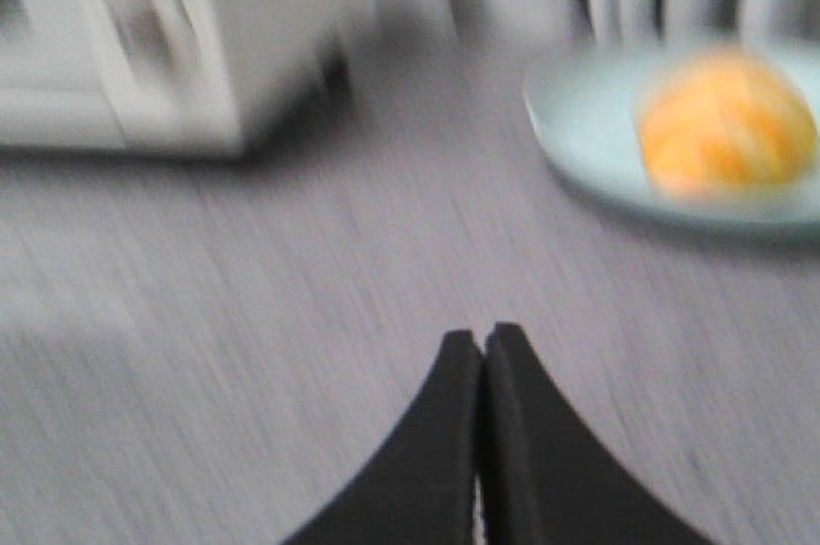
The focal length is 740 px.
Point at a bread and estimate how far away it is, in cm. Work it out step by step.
Location: (728, 126)
Endpoints: (639, 136), (807, 107)
Apparent span = sqrt((807 - 639)^2 + (136 - 107)^2) = 170 px
Real span: about 7.7 cm
Distance = focal length * real span / apparent span = 740 * 7.7 / 170 = 33.5 cm
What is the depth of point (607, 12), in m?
0.60
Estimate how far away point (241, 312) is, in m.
0.29
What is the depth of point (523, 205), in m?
0.37
